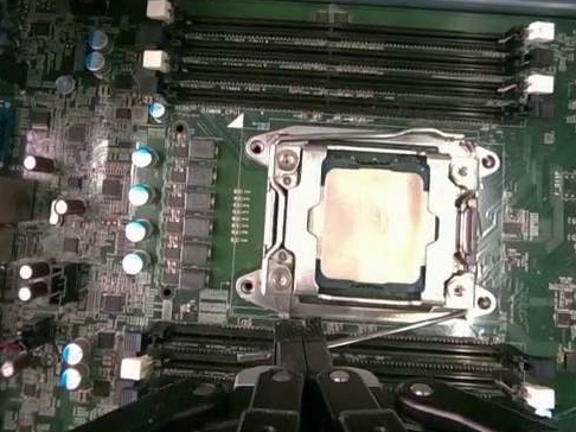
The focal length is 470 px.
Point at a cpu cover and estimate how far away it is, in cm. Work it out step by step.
Location: (292, 228)
Opposite edges: (266, 221), (478, 227)
Span in pixels = √((478 - 266)² + (227 - 221)²) = 212 px
True span ≈ 8.3 cm
Depth = focal length × true span / span in pixels = 470 × 8.3 / 212 = 18.4 cm
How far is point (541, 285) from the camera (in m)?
0.19
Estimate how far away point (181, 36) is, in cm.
18.6
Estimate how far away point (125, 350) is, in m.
0.17
